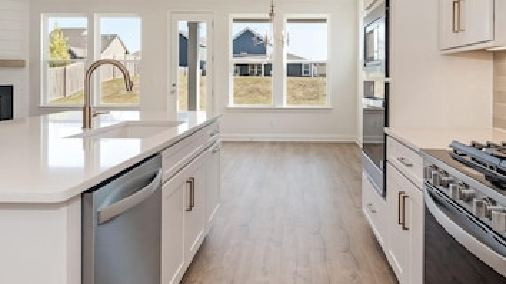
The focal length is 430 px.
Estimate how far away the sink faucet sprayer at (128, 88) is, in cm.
243.4
